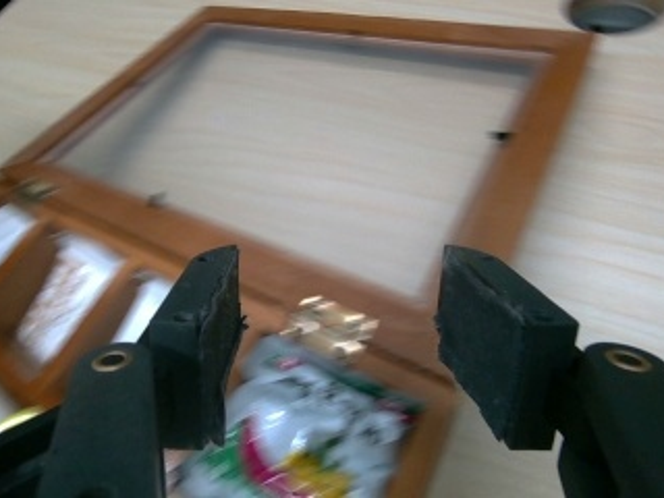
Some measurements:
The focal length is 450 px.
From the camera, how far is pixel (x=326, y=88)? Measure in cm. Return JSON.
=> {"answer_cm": 27.3}
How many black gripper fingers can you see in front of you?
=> There are two black gripper fingers.
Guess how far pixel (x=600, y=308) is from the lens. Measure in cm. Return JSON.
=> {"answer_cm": 17.9}
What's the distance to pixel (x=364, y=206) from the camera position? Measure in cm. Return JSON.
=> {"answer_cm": 22.5}
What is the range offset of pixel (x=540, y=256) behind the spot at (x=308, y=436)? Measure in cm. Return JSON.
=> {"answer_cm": 6.0}
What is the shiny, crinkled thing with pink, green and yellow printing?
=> A plastic packet
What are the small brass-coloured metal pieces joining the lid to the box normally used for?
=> Letting the lid swing open and shut
